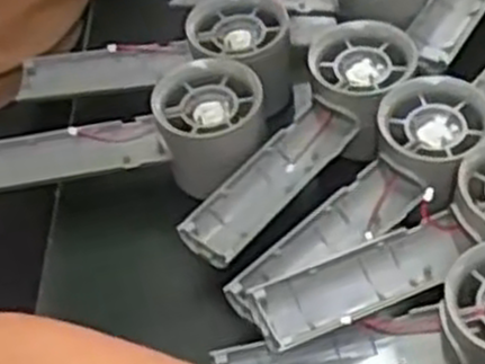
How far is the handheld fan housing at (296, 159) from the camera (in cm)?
47.1
